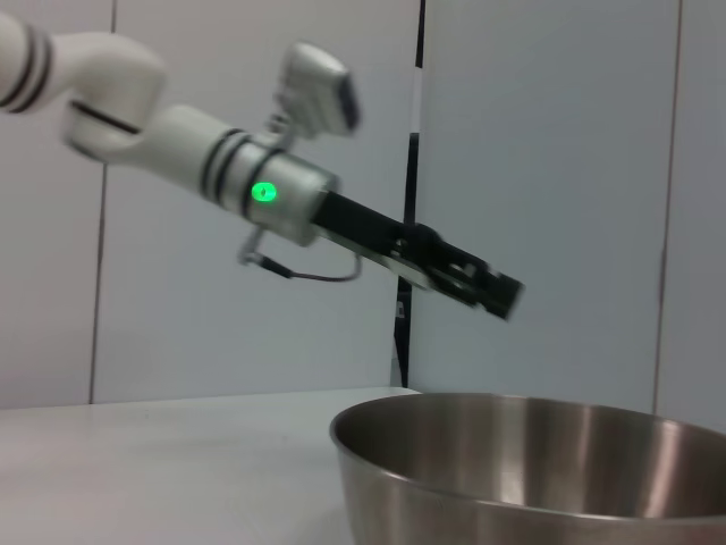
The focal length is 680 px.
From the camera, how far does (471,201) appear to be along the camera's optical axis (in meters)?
0.904

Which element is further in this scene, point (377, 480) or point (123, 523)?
point (123, 523)

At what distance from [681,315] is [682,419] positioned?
0.321 feet

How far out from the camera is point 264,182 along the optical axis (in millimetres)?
493

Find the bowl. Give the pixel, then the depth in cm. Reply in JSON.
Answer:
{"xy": [534, 472], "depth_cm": 43.6}

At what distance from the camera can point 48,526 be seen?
16.73 inches

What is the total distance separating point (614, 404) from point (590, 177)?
24.1 cm

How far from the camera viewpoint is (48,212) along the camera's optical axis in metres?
0.728

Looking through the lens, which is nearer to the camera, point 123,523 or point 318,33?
point 123,523

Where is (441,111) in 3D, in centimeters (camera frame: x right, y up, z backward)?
(9.9, 22.6, -95.8)

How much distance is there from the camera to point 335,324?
3.066ft

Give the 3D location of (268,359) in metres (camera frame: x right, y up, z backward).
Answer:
(-0.132, -0.110, -0.883)

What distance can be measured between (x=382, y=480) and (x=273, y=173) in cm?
26.9

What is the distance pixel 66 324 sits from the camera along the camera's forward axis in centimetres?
74.7

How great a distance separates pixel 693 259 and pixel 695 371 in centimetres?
10.4

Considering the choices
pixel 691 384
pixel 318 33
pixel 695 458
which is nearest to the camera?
pixel 695 458

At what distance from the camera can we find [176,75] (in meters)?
0.789

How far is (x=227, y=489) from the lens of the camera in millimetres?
514
